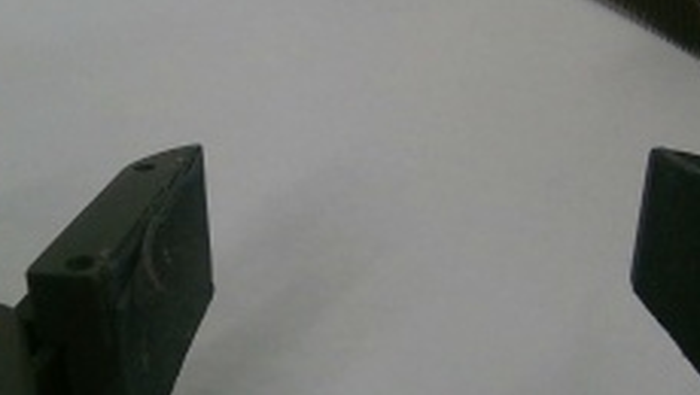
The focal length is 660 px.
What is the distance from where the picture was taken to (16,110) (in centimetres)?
15.7

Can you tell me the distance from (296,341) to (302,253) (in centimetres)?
2.3

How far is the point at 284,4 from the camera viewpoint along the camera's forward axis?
0.210m

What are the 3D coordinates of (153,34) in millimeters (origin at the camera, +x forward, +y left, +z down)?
(185, 55, -46)

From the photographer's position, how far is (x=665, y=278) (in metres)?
0.106

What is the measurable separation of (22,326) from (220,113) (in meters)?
0.117

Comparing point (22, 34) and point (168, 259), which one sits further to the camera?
point (22, 34)

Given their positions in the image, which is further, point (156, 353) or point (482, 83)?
point (482, 83)

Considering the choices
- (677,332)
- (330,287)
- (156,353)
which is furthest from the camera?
(330,287)

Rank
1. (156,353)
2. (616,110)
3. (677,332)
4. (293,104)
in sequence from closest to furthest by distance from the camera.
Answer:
(156,353), (677,332), (293,104), (616,110)

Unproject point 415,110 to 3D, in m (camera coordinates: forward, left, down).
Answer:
(0.206, -0.020, -0.027)

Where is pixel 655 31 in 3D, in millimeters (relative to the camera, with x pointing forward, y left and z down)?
(283, -133, -72)

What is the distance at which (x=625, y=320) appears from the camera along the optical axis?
7.58 inches

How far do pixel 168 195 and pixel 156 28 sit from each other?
11.8 cm

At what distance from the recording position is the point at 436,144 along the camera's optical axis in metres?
0.202

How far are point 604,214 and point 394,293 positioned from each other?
8.6 cm

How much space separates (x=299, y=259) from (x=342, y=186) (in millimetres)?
27

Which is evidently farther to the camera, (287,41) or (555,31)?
(555,31)

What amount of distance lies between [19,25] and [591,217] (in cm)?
17.5

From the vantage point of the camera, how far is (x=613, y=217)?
0.702 ft

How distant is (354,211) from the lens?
0.583 ft

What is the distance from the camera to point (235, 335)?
14.8 cm

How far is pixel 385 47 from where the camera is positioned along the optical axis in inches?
8.51
